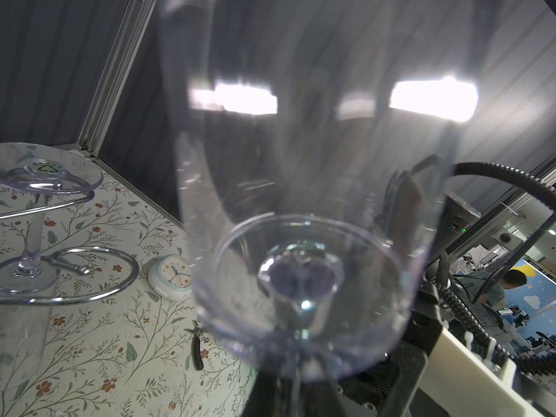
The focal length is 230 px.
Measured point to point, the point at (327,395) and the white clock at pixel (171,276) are 554 mm apart.
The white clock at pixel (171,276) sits 544 mm from the camera.
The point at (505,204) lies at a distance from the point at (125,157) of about 1096 mm.
